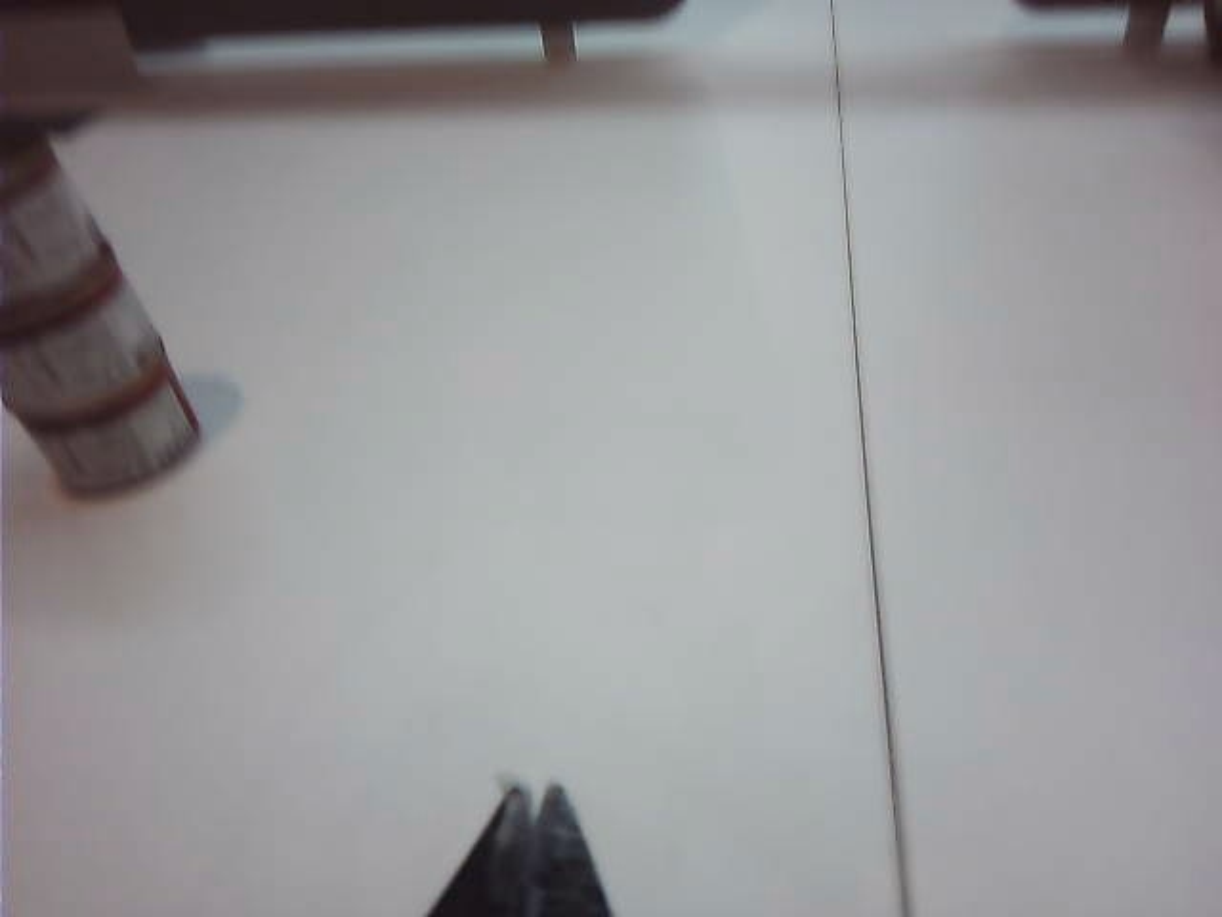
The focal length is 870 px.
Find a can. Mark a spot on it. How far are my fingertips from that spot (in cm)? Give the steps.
Where the fingertips would meet: at (540, 794), depth: about 9.6 cm
Can: at (48, 234), depth: about 26.3 cm
Forward = object depth - fingertip depth = 26.3 - 9.6 = 16.7 cm
Right of the fingertips: about -16.4 cm
Down from the fingertips: about -10.4 cm
Distance = sqrt(forward^2 + right^2 + down^2) = sqrt(16.7^2 + (-16.4)^2 + (-10.4)^2) = 25.6 cm
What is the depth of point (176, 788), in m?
0.223
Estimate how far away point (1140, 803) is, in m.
0.201
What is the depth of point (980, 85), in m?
0.549
